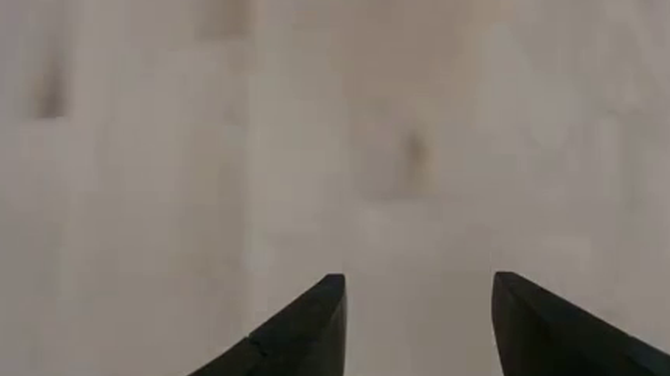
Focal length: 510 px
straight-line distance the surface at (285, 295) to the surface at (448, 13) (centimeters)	13.5
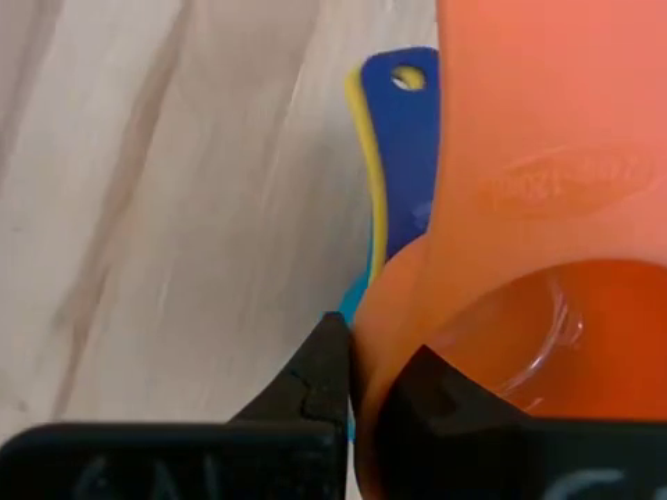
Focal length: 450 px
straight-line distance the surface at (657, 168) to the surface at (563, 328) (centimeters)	5.3
